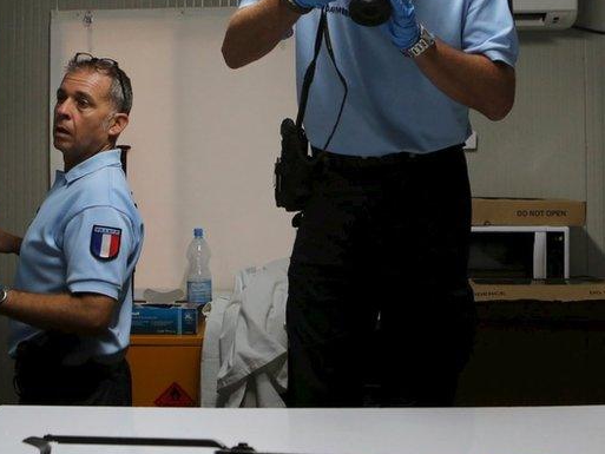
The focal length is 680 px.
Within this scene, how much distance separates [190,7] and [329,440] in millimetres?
2669

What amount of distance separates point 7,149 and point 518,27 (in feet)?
7.89

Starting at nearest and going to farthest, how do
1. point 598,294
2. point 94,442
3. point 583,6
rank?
point 94,442
point 598,294
point 583,6

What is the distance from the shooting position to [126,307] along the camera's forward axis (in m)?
1.69

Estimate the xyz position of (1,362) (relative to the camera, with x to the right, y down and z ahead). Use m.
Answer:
(-1.38, 0.62, 3.17)

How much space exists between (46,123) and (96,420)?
2537mm

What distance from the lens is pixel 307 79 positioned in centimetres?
136

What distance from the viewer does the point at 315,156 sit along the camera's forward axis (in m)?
1.41

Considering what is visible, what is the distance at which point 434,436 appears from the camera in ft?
2.62

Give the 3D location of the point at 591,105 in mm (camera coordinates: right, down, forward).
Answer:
(1325, -559, 3045)

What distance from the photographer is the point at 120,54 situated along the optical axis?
3110 mm

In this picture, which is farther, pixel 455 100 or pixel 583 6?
pixel 583 6

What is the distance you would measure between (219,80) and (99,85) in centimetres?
140

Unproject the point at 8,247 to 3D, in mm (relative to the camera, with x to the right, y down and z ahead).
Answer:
(-866, 56, 2018)

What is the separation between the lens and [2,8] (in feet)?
10.2

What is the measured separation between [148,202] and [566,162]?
1935 mm

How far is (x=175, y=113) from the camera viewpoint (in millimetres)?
3110

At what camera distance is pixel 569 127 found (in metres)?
3.06

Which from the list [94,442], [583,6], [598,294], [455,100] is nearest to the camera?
[94,442]

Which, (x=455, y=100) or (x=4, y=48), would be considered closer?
(x=455, y=100)

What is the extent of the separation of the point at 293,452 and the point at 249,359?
65.8 inches

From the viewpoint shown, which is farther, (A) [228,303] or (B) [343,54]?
(A) [228,303]

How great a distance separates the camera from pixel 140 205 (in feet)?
10.3
